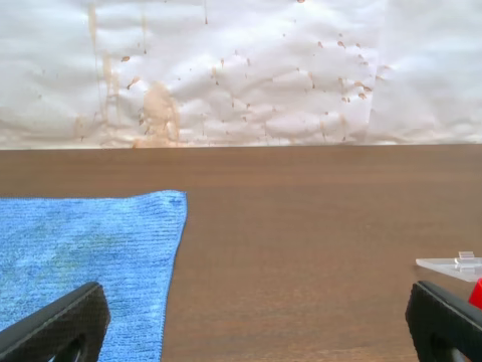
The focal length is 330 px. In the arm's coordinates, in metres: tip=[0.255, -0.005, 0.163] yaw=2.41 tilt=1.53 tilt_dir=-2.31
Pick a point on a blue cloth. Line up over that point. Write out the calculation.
Blue cloth: at (22, 247)
Spot straight below the gripper: below the image
Offset right in the image ≈ -0.265 m
Offset up in the image ≈ 0.200 m
Image right, in the arm's axes = (cos(yaw), sin(yaw)) = (cos(2.41), sin(2.41)) = (-0.744, 0.668)
Image up, in the arm's axes = (-sin(yaw), cos(yaw)) = (-0.668, -0.744)
Move = offset right × image right + offset up × image up = -0.265 × (-0.744, 0.668) + 0.200 × (-0.668, -0.744) = (0.064, -0.326) m
Goal = tip + move = (0.255, -0.005) + (0.064, -0.326) = (0.319, -0.331) m
Distance to move = √(0.064² + (-0.326)²) = 0.332 m
Lined up before moving (within 0.02 m)? 0.332 ≥ 0.02, so no
